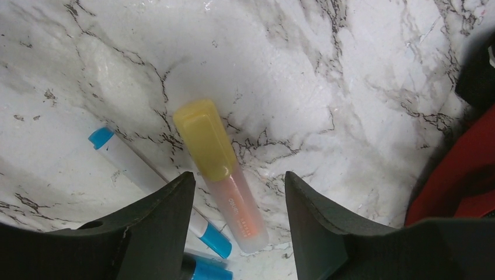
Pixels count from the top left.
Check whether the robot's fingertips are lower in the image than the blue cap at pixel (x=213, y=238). no
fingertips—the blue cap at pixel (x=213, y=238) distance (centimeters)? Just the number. 6
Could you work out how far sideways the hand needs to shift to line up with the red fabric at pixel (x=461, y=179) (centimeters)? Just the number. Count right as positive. 16
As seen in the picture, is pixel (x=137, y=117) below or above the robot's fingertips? above
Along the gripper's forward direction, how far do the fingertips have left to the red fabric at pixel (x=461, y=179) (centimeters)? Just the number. 1
